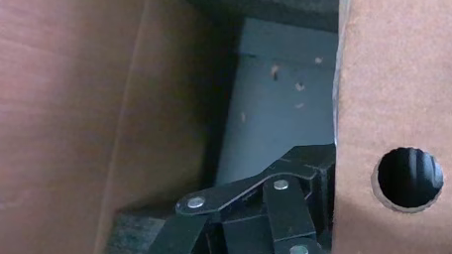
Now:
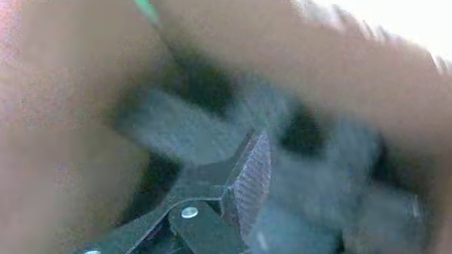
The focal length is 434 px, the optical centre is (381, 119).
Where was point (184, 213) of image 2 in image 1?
on the gripper
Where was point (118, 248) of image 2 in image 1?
on the gripper
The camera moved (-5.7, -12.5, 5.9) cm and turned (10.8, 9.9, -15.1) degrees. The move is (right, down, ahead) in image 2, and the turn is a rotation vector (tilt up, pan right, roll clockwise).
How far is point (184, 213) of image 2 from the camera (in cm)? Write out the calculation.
Same point in image 1: it moves with the camera, so can't triangulate
Depth ≈ 10.1 cm
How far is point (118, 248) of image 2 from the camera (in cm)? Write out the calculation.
Same point in image 1: it moves with the camera, so can't triangulate
Depth ≈ 9.1 cm
